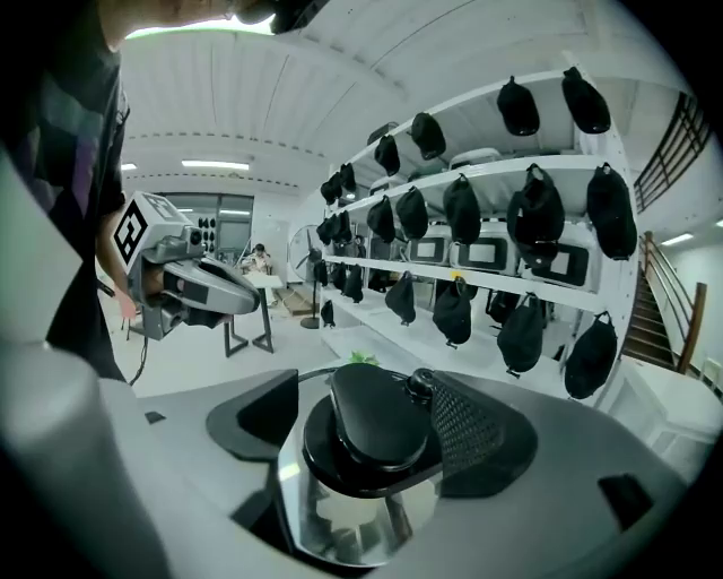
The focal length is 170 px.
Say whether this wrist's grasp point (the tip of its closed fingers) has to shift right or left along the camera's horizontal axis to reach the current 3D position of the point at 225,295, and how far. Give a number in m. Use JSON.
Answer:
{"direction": "left", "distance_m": 0.126}

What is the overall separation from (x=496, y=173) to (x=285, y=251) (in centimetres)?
432.8

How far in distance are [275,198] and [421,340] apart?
15.567 feet

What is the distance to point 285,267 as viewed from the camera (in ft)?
13.323

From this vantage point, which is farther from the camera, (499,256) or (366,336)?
(366,336)

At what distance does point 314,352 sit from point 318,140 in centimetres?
312.4

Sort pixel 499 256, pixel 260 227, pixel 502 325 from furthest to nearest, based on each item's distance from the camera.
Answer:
pixel 260 227 > pixel 502 325 > pixel 499 256

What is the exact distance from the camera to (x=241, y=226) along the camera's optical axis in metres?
3.672

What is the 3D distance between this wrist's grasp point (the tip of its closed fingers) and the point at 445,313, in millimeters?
584

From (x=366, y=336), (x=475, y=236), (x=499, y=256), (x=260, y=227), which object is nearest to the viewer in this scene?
(x=475, y=236)

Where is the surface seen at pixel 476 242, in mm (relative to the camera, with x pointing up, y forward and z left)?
(220, 707, -560)

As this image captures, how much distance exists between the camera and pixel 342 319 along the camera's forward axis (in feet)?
7.388

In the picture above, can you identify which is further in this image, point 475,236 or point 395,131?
point 395,131

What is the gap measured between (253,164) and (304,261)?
2.634m

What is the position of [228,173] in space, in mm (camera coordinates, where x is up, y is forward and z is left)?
(2659, 2913, 3010)

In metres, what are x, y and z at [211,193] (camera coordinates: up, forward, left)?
(2.351, 3.112, 3.655)

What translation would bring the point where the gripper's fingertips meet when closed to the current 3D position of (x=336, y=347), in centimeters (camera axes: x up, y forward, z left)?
(-53.0, 151.3, 21.9)

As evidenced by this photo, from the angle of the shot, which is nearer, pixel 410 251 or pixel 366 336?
pixel 410 251

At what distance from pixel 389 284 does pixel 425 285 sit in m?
1.063

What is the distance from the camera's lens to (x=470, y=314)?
55.5cm

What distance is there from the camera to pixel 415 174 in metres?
0.975

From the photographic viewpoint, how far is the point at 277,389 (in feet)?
0.206

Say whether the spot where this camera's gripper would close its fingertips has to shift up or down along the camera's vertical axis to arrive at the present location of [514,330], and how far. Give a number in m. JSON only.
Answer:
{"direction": "down", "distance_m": 0.072}

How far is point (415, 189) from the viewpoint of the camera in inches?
28.60

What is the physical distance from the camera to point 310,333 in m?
2.205

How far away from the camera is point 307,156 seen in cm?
256.9

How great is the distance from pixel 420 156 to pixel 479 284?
1077 mm
